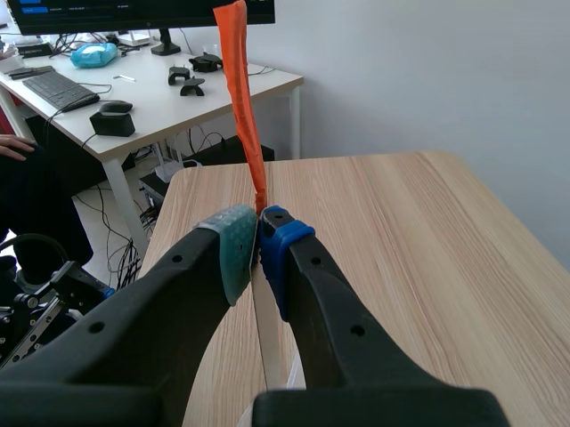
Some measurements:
- So how far is point x=453, y=295 from point x=185, y=245? (in cm) Round it.
= 45
- So how far is point x=316, y=221 from point x=266, y=29? (in cm) Round it.
= 90
- So how far is point x=365, y=210 from point x=52, y=289? (in cm) Round it.
= 46
- Report the depth difference of point x=99, y=227 with respect to point x=453, y=295. (in cm) Round it.
= 110
- How far back from the lens is point x=185, y=245? (in cm) Round it.
= 9
- Camera-to-point x=316, y=221 range? (in cm) Round it.
= 58
- Which one is more in the foreground, point x=52, y=289 or point x=266, y=29?
= point x=52, y=289
